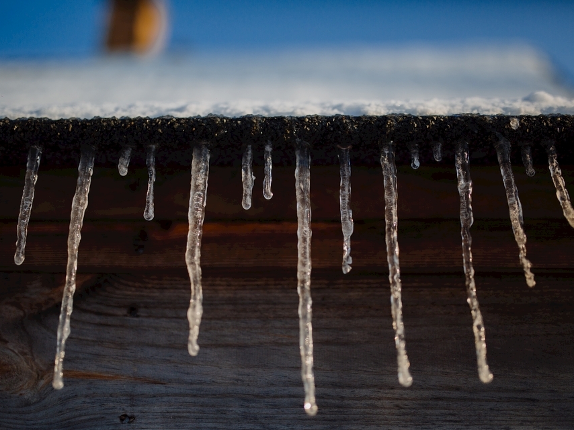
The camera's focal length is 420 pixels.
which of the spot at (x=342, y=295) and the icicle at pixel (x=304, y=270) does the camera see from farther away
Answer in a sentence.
Between the spot at (x=342, y=295) and the icicle at pixel (x=304, y=270), the object deeper in the scene is the spot at (x=342, y=295).
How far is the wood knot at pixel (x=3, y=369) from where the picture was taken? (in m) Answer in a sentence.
The camera sees the wood knot at pixel (x=3, y=369) at a depth of 0.295 m.
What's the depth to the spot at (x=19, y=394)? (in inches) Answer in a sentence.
Measured from the camera, the spot at (x=19, y=394) is 11.5 in away.
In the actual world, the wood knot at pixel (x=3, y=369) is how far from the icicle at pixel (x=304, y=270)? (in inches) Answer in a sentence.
Measured point to point, the wood knot at pixel (x=3, y=369) and the icicle at pixel (x=304, y=270) are 9.0 in apart.
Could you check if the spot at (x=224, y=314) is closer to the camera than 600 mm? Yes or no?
yes
